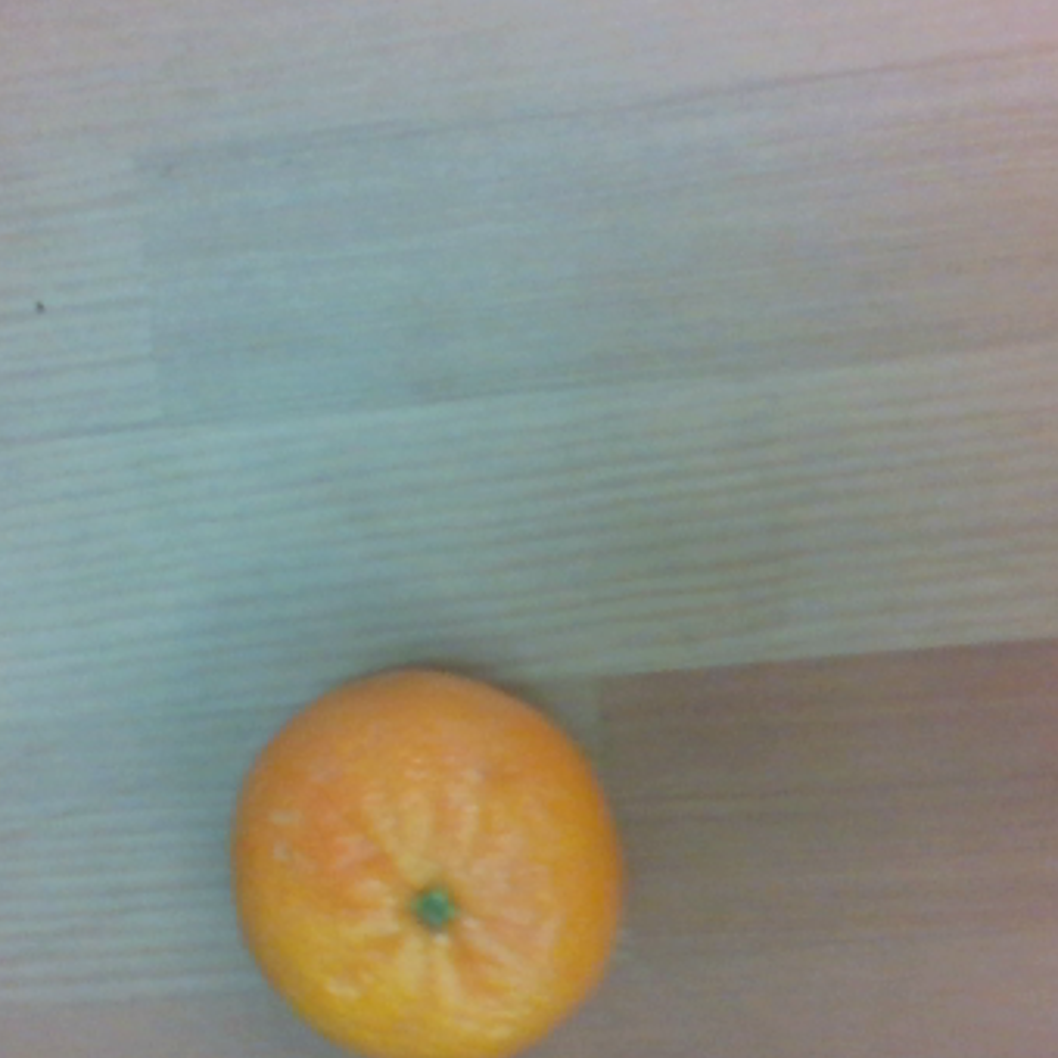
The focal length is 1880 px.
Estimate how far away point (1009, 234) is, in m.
0.278
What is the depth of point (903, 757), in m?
0.277
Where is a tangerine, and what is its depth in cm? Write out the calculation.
Location: (424, 847)
Endpoints: (234, 871), (620, 871)
Apparent span = 620 − 234 = 386 px
Actual span ≈ 5.2 cm
Distance from the camera = focal length × actual span / apparent span = 1880 × 5.2 / 386 = 25.3 cm
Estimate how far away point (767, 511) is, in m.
0.278
